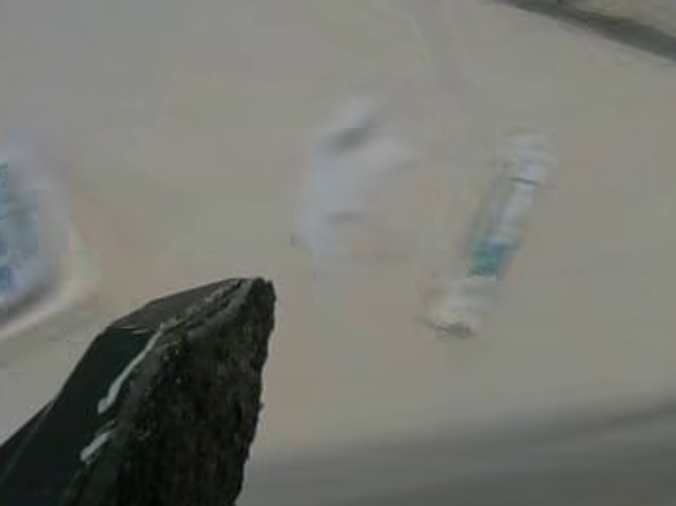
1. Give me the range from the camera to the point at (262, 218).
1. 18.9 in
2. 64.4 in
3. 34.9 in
1
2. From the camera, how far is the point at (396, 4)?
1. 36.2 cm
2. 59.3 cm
2
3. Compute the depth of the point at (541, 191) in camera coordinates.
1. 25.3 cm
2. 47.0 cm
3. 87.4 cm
2
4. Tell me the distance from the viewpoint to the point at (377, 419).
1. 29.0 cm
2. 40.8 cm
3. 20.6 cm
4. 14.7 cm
2
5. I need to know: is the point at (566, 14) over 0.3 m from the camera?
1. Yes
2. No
1
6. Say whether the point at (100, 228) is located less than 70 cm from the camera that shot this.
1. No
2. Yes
2
